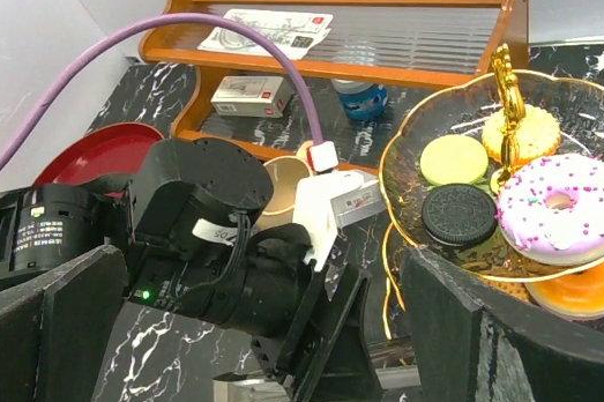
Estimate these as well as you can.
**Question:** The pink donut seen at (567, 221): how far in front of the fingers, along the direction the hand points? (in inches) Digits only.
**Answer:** 3

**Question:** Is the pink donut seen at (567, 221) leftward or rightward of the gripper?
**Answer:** right

